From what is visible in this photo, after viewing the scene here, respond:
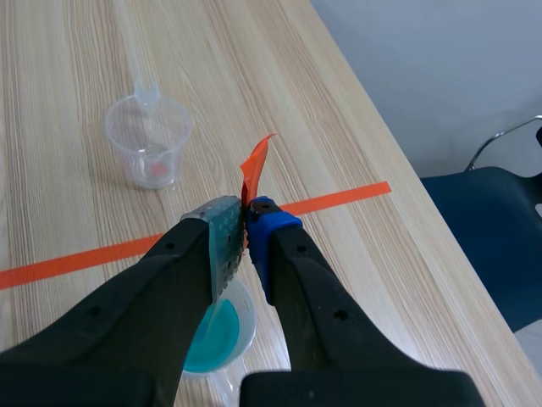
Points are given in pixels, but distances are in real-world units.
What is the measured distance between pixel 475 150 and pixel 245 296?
109.7 cm

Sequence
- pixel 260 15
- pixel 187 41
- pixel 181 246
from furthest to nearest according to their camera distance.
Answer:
pixel 260 15 → pixel 187 41 → pixel 181 246

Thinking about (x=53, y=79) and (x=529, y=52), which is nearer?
(x=53, y=79)

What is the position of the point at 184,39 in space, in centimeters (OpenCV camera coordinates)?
(-15.8, -27.8, 56.4)

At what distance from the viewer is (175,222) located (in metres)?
0.415

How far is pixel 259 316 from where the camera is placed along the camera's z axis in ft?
1.263

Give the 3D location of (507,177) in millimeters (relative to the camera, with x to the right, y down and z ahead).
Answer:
(677, -70, 959)

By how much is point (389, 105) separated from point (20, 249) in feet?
3.296

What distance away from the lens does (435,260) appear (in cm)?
47.1

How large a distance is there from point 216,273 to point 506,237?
970 millimetres

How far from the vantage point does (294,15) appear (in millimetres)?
663

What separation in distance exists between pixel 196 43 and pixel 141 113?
0.594 feet

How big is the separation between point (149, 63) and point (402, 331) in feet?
1.764

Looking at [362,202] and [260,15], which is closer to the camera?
[362,202]

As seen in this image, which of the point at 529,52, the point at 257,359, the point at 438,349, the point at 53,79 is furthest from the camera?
the point at 529,52

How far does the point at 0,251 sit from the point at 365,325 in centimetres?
43.1

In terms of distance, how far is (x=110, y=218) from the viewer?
39.8 cm

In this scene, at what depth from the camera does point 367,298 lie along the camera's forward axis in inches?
16.65

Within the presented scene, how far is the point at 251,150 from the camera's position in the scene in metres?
0.490

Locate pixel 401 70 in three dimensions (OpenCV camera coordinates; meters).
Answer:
(0.357, -0.372, 0.937)

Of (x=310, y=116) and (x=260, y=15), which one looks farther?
(x=260, y=15)

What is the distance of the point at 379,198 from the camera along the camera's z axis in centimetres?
50.0

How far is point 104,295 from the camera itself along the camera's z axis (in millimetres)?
69
